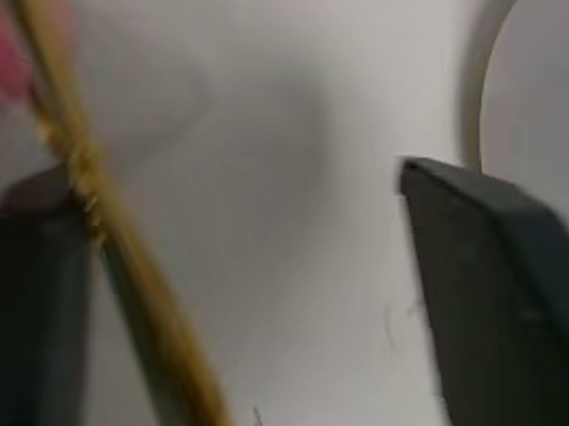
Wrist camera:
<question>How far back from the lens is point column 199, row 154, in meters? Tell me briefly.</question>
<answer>The distance between the lens and point column 199, row 154 is 0.112 m.</answer>
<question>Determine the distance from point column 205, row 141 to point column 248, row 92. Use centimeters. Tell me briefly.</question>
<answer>The estimated distance from point column 248, row 92 to point column 205, row 141 is 1.1 cm.</answer>
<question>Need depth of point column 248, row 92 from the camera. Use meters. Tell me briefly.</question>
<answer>Looking through the camera, point column 248, row 92 is about 0.119 m away.</answer>
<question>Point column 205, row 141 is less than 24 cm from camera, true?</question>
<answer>yes</answer>
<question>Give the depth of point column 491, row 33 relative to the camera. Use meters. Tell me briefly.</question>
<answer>In camera coordinates, point column 491, row 33 has a depth of 0.152 m.</answer>
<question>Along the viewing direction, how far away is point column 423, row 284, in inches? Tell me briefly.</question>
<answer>The range from the camera to point column 423, row 284 is 4.2 in.</answer>
